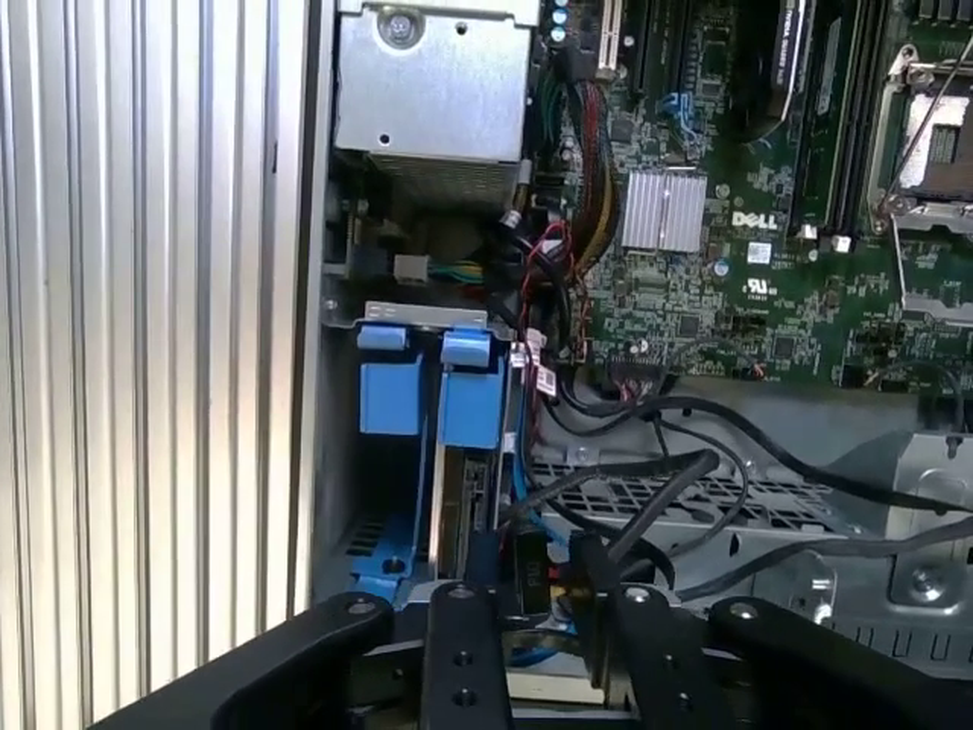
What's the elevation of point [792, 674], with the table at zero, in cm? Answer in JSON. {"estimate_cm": 28}
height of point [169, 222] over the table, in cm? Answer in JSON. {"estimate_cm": 0}
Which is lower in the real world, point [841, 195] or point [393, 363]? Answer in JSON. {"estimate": "point [841, 195]"}
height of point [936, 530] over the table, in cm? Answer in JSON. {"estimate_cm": 10}
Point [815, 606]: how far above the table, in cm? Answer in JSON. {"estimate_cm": 15}
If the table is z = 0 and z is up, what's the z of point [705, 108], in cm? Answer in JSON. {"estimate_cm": 2}
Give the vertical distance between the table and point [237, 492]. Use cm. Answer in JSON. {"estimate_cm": 0}
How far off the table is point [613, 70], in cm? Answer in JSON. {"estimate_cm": 3}
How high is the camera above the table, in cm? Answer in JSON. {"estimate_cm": 37}
